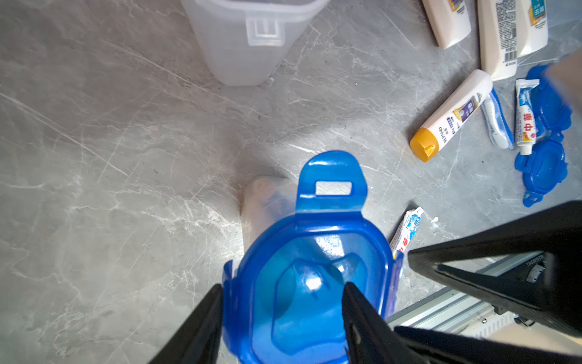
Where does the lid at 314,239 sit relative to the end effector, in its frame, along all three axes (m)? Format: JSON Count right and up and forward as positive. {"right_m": 0.013, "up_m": 0.025, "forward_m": 0.007}
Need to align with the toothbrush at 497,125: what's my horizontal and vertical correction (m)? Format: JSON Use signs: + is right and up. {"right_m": 0.304, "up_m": 0.020}
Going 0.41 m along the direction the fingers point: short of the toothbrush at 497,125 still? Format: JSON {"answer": false}
